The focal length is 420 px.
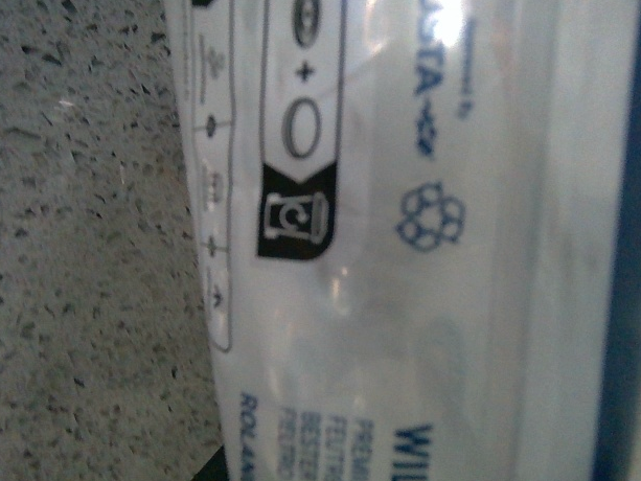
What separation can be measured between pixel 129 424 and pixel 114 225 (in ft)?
0.157

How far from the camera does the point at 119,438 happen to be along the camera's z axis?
98mm

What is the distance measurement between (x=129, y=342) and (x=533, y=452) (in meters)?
0.086

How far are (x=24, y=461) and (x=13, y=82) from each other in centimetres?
8.0

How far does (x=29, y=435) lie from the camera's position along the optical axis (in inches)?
3.53

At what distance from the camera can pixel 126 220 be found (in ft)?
0.313

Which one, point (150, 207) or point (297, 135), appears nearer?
point (297, 135)

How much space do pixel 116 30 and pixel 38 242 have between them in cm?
4.9

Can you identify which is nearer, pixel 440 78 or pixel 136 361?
pixel 440 78

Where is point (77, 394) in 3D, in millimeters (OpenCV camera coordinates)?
(-55, 35, 94)

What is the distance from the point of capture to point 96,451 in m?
0.096

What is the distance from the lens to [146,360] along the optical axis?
100 millimetres

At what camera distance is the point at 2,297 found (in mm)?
85

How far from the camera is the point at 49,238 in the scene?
8.9cm

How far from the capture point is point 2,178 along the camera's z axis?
8.4 centimetres

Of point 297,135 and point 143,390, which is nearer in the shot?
point 297,135

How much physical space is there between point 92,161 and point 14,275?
0.029m

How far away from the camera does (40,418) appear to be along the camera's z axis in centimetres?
9.1

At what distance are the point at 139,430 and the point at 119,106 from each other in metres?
0.077

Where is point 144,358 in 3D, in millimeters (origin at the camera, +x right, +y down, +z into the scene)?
(-42, 28, 100)

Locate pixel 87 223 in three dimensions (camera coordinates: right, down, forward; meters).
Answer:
(-0.051, -0.004, 0.092)
